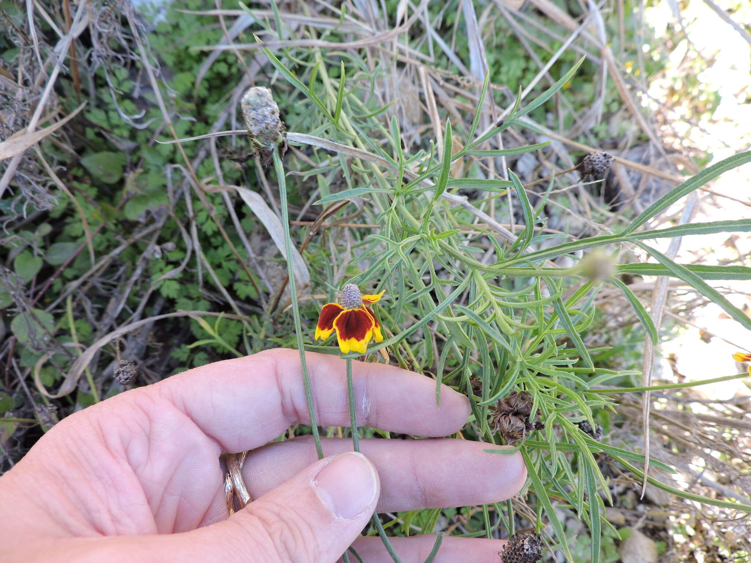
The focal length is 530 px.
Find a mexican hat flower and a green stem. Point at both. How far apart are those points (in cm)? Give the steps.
Mexican hat flower: at (351, 320), depth: about 13.9 cm
Green stem: at (294, 297), depth: about 12.7 cm
Difference across the image: about 1.4 cm
Depth difference = 13.9 - 12.7 = 1.2 cm
Distance = sqrt(difference across the image^2 + depth difference^2) = sqrt(1.4^2 + 1.2^2) = 1.8 cm
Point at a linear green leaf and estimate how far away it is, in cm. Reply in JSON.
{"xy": [508, 151], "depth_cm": 14.1}
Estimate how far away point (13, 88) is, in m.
0.20
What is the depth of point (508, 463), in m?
0.15
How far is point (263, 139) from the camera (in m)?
0.12
